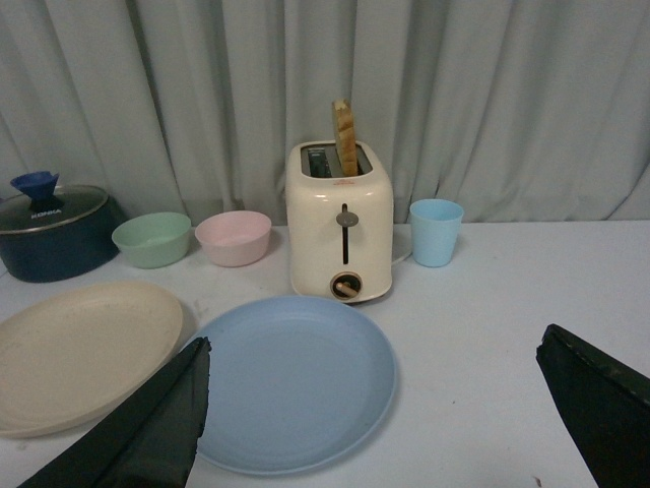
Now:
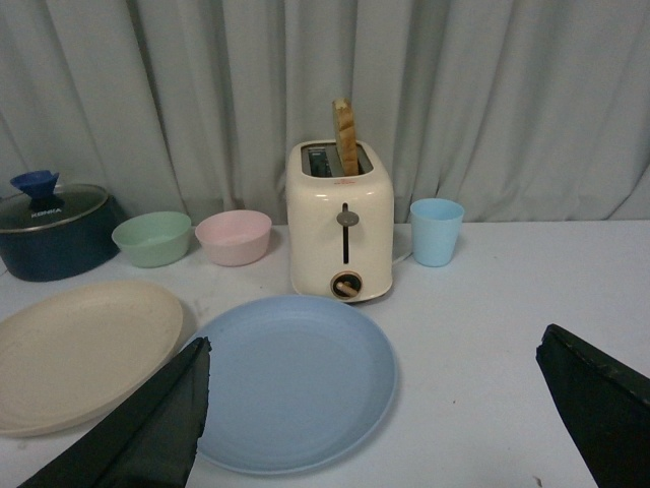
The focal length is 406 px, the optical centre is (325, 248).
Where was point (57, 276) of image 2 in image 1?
[57, 276]
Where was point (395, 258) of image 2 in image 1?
[395, 259]
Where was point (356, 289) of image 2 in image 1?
[356, 289]
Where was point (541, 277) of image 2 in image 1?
[541, 277]
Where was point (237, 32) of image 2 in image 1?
[236, 33]
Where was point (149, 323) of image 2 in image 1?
[149, 324]
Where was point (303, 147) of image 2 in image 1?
[302, 148]
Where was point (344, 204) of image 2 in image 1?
[344, 205]
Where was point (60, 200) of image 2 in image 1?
[60, 201]
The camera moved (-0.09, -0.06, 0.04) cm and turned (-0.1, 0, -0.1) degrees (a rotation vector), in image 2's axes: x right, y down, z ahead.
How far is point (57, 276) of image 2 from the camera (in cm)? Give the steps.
Match in image 1: (57, 276)
Lens distortion: small
With the camera's turn undone = (57, 276) rotated by (0.1, 0, 0.1) degrees = (57, 275)
Disparity in y = 275 − 276 = -1 px, too small to triangulate
Depth ≈ 59.3 cm
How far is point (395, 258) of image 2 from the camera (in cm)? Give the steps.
Match in image 1: (395, 259)
Lens distortion: small
With the camera's turn undone = (395, 259) rotated by (0.1, 0, 0.1) degrees = (395, 258)
Disparity in x = 395 − 395 = 0 px, too small to triangulate
Depth ≈ 62.6 cm
